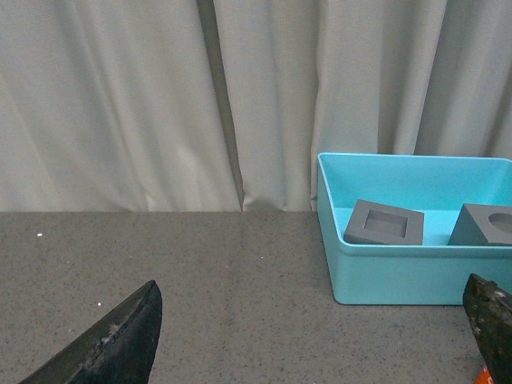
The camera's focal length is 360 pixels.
**Distance the end effector must still advance to come level with the box at [388, 281]?**
~9.9 in

**How far left or right of the fingertips is the box at [388, 281]?**
right 4.9 in

